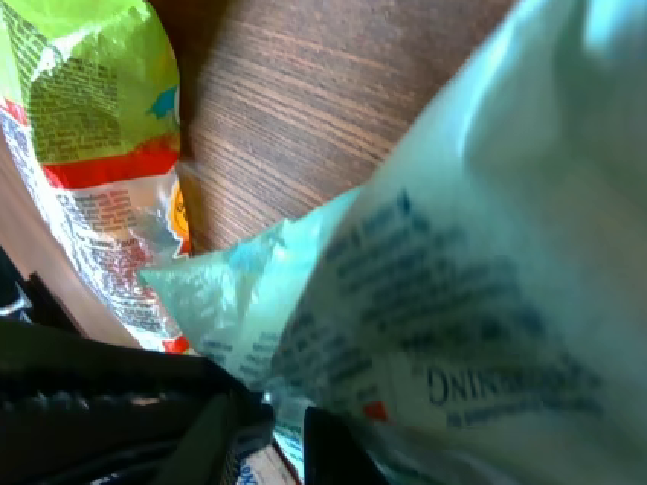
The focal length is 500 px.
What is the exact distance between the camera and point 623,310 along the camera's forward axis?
66 mm

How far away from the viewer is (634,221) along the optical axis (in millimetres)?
67

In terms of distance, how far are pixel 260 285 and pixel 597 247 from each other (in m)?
0.065

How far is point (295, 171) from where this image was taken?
119 mm

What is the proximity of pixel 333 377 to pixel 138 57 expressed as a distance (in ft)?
0.286

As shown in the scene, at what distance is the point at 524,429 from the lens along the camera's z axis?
0.076 meters

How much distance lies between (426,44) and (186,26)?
73 mm

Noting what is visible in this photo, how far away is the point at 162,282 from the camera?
0.398 feet

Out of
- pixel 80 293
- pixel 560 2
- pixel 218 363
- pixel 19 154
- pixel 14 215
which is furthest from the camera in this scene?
pixel 14 215

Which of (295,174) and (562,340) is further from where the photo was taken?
(295,174)

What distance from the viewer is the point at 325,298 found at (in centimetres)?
8.4

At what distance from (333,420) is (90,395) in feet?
0.157

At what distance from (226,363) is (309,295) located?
33mm

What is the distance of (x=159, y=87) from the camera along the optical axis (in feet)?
0.425

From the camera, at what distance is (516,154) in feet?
0.217

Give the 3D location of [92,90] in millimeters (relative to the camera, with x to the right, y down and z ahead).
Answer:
(-61, -40, 123)

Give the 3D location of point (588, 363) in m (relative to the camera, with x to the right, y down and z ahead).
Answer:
(0.034, 0.016, 0.068)

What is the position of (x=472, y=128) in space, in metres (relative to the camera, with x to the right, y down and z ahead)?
(0.019, -0.015, 0.066)

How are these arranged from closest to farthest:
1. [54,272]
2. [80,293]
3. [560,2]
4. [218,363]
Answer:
[560,2] < [218,363] < [80,293] < [54,272]

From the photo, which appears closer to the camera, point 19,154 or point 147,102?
point 147,102

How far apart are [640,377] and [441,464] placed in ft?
0.115

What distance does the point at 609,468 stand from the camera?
0.074 metres

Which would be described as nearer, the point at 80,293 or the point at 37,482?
the point at 37,482
